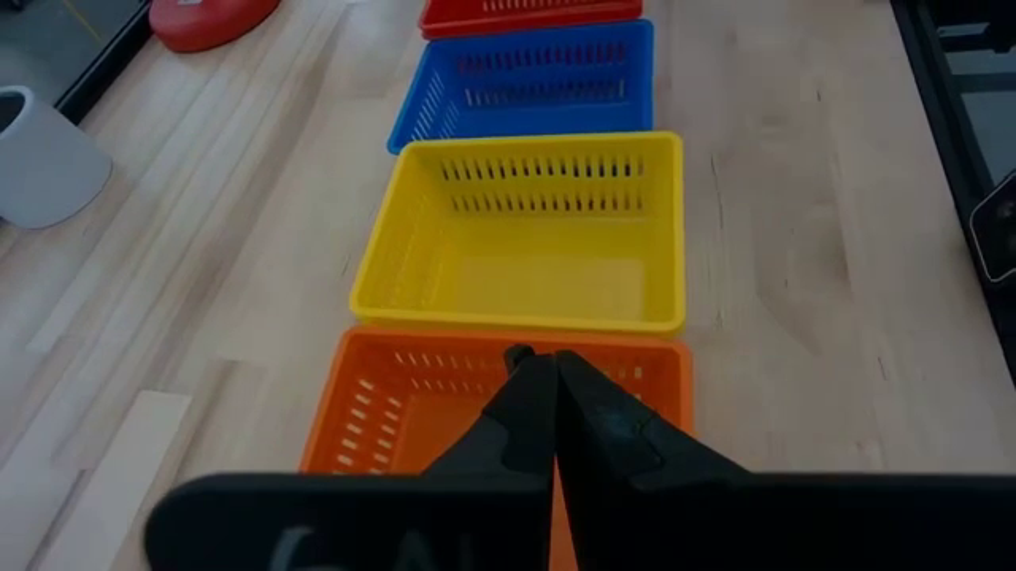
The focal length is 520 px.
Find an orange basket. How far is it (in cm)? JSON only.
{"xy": [415, 379], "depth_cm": 26.7}
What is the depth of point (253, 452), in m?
0.288
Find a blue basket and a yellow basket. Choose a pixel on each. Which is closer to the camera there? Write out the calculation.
Blue basket: pixel (542, 81), depth ≈ 36.9 cm
Yellow basket: pixel (527, 238), depth ≈ 32.9 cm
Depths: 32.9 < 36.9
Closer to the camera: yellow basket
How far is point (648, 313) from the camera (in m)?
0.279
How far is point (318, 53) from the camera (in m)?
0.518
